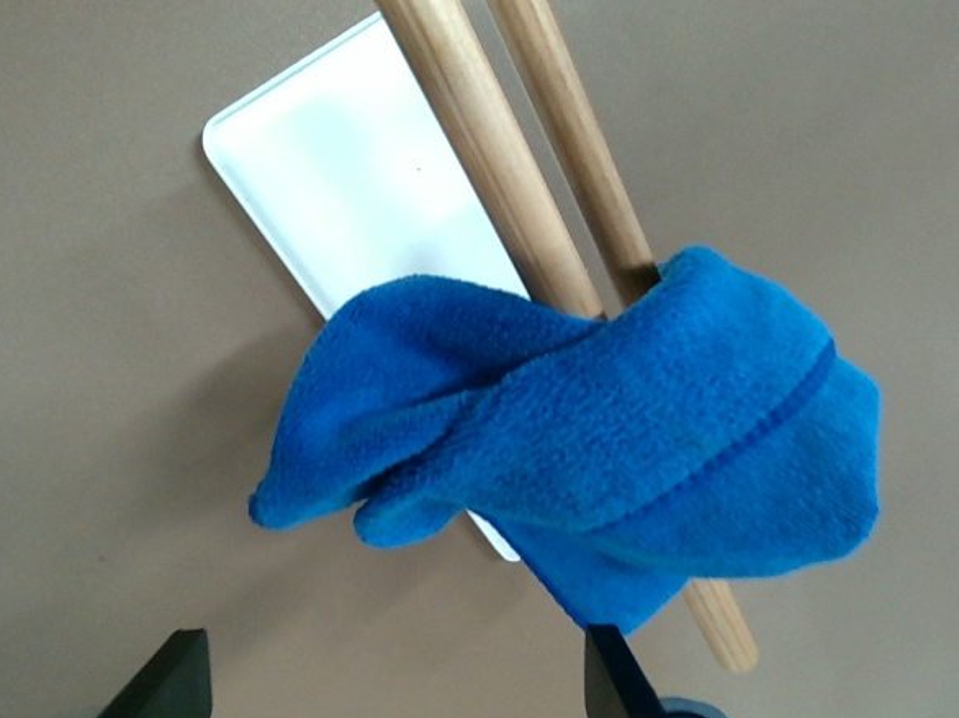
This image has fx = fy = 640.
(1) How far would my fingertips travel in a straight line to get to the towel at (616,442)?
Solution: 7.7 cm
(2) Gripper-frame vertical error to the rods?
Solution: 12.0 cm up
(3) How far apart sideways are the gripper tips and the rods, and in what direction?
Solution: 1.8 cm right
